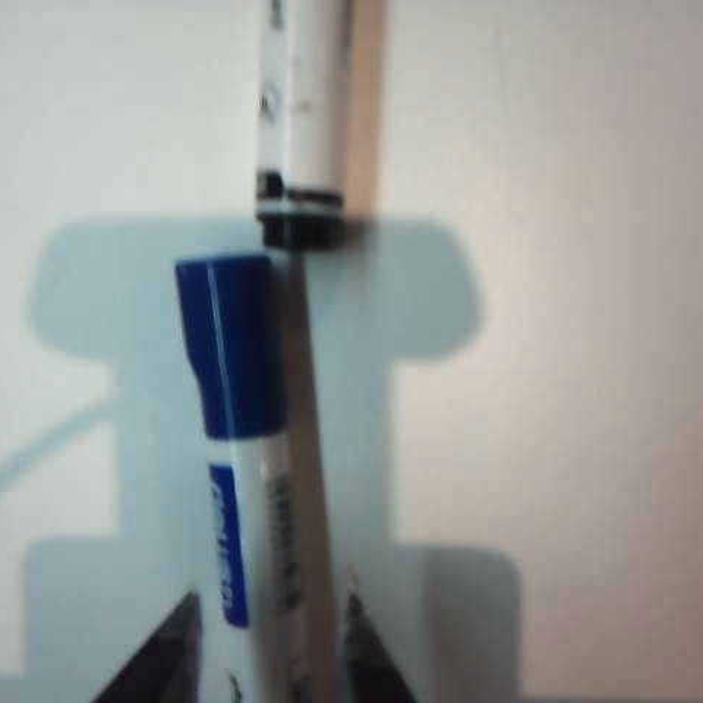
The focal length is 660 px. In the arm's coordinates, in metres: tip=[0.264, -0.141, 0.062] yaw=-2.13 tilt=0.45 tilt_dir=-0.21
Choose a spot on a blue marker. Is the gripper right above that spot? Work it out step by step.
Blue marker: at (242, 485)
Where the gripper would land: (309, 549)
Error right in the image ≈ -0.012 m
Error up in the image ≈ 0.013 m
Image right, in the arm's axes = (cos(yaw), sin(yaw)) = (cos(-2.13), sin(-2.13)) = (-0.531, -0.848)
Image up, in the arm's axes = (-sin(yaw), cos(yaw)) = (0.848, -0.531)
Move = error right · image right + error up · image up = -0.012 · (-0.531, -0.848) + 0.013 · (0.848, -0.531) = (0.017, 0.003) m
New position = tip + move = (0.264, -0.141) + (0.017, 0.003) = (0.281, -0.138) m
Length of the move = √(0.017² + 0.003²) = 0.017 m
Lined up (within 0.02 m)? 0.017 < 0.02, so yes
